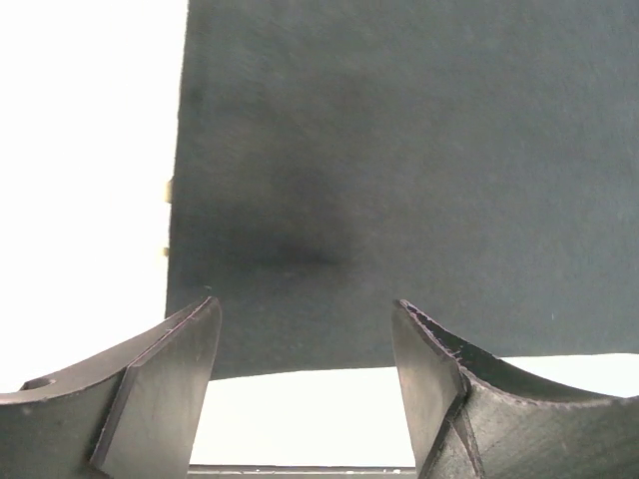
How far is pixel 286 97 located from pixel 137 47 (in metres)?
0.049

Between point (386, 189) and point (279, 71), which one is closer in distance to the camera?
point (279, 71)

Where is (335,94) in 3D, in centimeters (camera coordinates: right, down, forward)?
(0.4, -5.4, 14.1)

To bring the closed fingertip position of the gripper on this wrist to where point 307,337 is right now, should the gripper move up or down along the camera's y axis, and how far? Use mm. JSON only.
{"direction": "down", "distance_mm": 22}

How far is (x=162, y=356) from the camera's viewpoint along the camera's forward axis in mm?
94

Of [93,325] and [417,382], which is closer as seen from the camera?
[417,382]

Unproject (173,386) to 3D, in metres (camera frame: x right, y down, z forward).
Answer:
(-0.040, 0.038, 0.102)

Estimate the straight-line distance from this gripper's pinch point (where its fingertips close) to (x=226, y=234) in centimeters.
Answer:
4.3

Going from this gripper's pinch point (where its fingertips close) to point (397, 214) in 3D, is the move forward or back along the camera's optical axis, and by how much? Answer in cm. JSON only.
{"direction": "forward", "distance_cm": 2.1}

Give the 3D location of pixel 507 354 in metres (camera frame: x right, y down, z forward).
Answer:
(0.107, 0.066, 0.229)

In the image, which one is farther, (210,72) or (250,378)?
(250,378)

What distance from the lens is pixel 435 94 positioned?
5.86 inches

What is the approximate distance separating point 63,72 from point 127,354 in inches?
3.64

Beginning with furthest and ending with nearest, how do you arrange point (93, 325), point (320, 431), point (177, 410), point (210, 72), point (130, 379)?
point (320, 431) → point (93, 325) → point (210, 72) → point (177, 410) → point (130, 379)

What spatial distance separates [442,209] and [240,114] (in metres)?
0.095

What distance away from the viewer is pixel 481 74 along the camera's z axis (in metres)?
0.149

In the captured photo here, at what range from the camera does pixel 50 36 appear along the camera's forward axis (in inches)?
4.54

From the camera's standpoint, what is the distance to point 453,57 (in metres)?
0.144

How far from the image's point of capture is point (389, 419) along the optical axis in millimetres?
234

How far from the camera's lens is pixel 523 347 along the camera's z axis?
0.754 feet

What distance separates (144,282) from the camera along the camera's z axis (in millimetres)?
159

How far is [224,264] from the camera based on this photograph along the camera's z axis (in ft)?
0.531

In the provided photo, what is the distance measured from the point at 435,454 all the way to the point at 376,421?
0.152 metres

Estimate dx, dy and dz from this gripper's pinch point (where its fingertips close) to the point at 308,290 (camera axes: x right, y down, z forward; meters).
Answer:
(0.000, -0.003, 0.029)

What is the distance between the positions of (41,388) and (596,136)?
0.215m

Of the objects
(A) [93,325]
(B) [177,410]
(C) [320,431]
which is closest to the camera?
(B) [177,410]

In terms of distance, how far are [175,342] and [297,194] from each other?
7.5 cm
